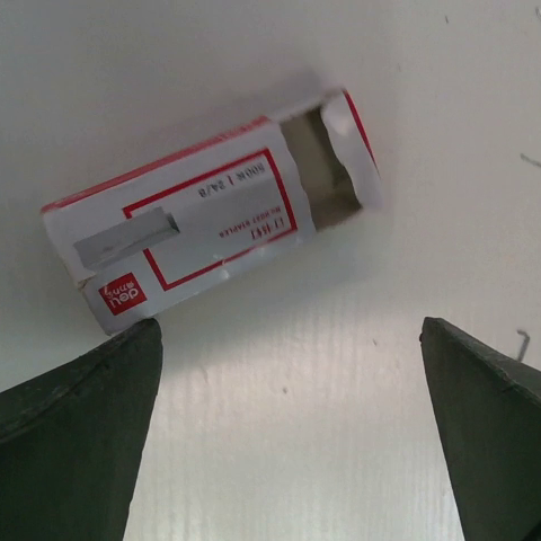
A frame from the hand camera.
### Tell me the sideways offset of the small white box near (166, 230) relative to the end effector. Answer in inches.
Left 1.3 inches.

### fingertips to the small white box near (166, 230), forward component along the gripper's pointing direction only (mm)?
11 millimeters.

